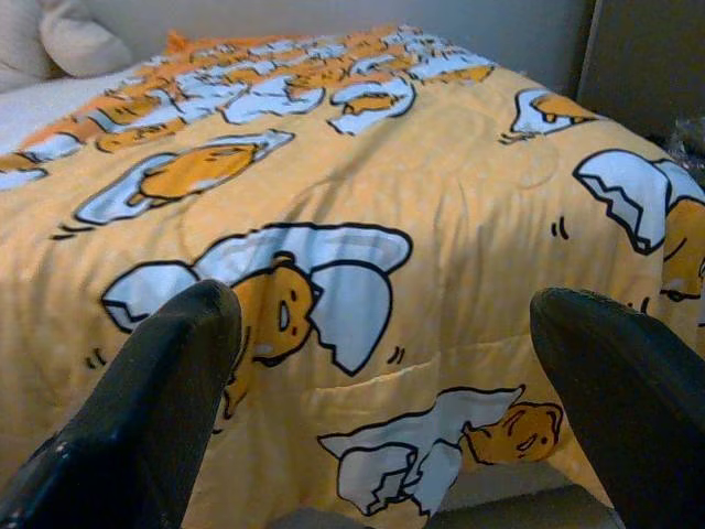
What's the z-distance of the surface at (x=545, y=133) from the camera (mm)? 532
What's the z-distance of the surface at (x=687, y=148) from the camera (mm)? 1020
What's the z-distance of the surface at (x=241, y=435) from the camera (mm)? 466
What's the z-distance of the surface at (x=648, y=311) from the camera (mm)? 466
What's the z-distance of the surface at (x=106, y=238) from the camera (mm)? 451
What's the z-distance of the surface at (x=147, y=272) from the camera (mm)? 433
